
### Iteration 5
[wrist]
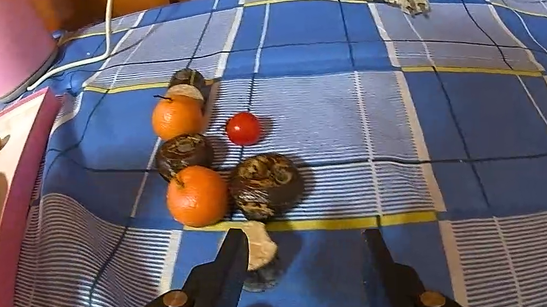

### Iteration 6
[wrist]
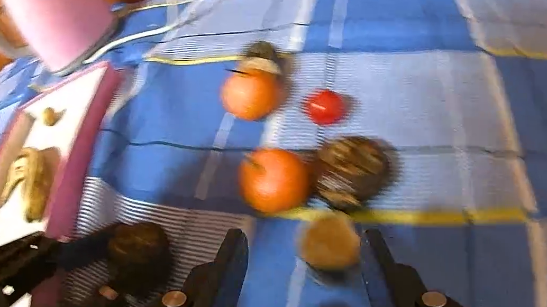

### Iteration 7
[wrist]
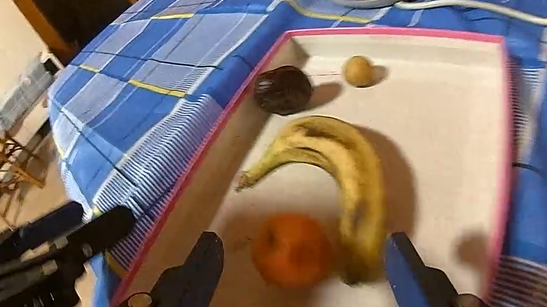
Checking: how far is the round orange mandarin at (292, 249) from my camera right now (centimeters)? 14.9 cm from the camera.
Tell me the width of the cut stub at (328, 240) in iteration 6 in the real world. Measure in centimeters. Around 2.8 cm, I'd say.
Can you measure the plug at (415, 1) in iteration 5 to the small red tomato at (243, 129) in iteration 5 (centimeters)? Around 27.3 cm, point to point.
